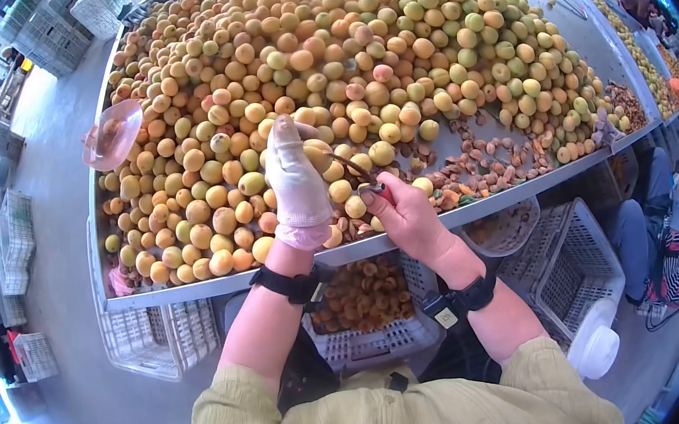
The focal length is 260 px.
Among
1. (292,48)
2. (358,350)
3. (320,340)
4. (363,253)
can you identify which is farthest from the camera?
(320,340)

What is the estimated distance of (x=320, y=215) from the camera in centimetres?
27.4

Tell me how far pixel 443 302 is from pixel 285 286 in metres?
0.194

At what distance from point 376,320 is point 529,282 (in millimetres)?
480

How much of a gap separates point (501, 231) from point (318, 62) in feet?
2.306

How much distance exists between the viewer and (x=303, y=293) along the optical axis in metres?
0.302

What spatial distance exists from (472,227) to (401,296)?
322mm

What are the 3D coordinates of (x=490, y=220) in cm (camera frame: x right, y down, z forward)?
(50.8, 3.1, 77.8)

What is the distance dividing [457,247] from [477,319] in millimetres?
103

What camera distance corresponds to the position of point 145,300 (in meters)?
0.369

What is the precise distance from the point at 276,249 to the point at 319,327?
1.937 ft

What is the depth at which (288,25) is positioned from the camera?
1.374 feet

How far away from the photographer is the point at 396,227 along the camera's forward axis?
28.8 cm

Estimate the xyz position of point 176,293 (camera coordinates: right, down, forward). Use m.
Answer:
(-0.275, 0.142, 0.367)

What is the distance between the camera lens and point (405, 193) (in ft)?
0.947

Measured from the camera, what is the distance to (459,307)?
0.980ft

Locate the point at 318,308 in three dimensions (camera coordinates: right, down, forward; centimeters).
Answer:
(-6.5, 31.0, 79.7)

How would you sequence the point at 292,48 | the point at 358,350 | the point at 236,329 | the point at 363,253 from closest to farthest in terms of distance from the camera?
the point at 236,329 → the point at 363,253 → the point at 292,48 → the point at 358,350

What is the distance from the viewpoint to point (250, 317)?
0.858ft

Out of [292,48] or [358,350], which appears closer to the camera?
[292,48]

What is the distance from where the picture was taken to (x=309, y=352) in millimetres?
393

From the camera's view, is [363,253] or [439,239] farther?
[363,253]
